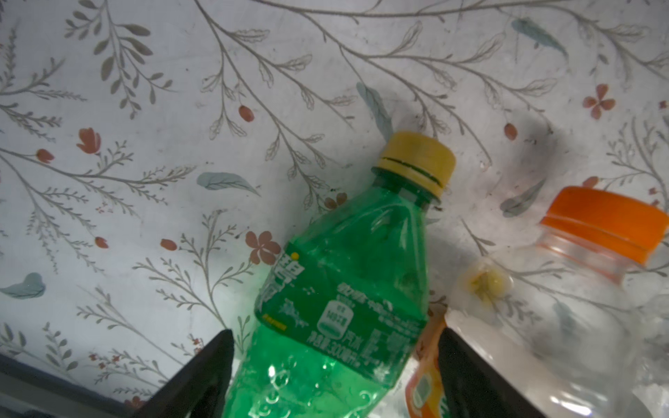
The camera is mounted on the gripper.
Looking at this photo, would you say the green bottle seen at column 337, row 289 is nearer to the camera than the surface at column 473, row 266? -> yep
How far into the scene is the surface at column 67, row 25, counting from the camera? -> 11 centimeters
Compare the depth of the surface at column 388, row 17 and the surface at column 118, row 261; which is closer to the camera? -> the surface at column 388, row 17
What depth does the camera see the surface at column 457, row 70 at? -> 11 centimeters
